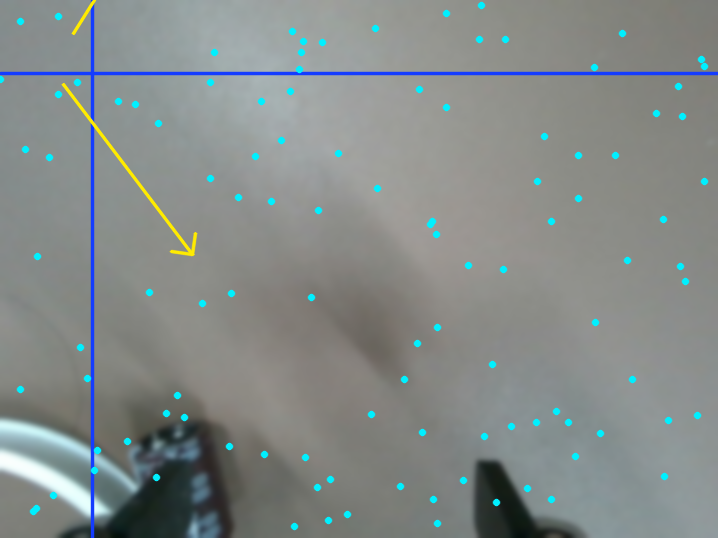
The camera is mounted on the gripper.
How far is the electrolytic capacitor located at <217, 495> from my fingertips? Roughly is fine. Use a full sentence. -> Right now, the electrolytic capacitor located at <217, 495> is 5 cm from the gripper tips.
